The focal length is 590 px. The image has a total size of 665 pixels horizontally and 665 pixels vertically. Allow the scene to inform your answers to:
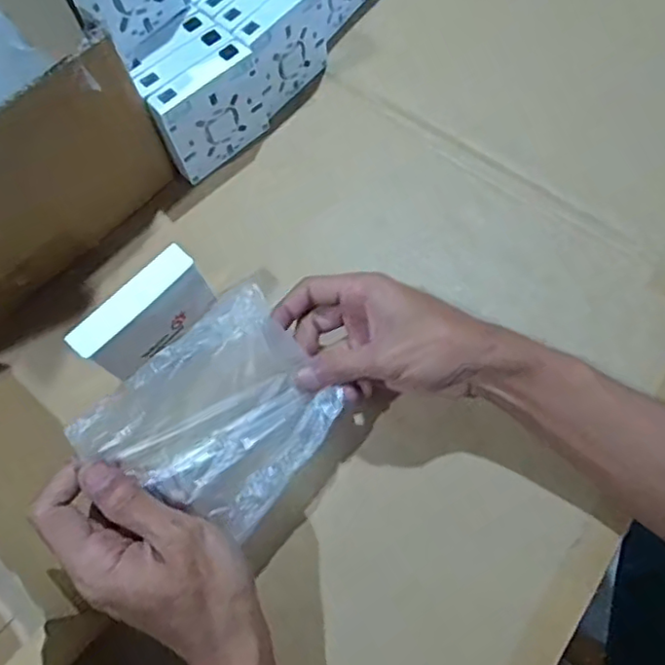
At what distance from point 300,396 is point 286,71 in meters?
0.30

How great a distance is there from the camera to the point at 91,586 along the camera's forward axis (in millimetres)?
307

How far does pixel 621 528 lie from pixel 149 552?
0.29 metres

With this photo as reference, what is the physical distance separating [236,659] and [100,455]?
12.6 cm

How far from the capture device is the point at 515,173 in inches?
19.33

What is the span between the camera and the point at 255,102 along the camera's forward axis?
1.595ft

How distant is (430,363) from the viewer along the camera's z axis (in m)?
0.35

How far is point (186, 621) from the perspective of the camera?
0.32m

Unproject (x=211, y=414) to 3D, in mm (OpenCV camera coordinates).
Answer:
(-71, 48, 361)

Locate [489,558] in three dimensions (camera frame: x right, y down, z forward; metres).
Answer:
(0.104, 0.148, 0.392)

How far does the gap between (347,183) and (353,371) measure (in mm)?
205

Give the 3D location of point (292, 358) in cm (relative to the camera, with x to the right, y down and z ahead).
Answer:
(-2.5, 1.6, 38.0)

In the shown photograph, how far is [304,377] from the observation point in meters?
0.38

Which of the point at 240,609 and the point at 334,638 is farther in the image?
the point at 334,638

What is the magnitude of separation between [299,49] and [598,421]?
0.38 metres

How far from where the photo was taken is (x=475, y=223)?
1.586 ft

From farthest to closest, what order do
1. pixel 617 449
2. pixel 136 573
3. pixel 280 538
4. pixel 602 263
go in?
pixel 602 263 → pixel 280 538 → pixel 617 449 → pixel 136 573

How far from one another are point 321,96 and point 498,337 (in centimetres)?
29.4

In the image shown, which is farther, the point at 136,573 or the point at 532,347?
the point at 532,347

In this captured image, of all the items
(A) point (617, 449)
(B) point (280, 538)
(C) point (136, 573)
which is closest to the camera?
(C) point (136, 573)

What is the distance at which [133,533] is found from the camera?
0.33m

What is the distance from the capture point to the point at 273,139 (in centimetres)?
51.2

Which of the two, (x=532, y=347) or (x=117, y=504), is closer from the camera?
(x=117, y=504)
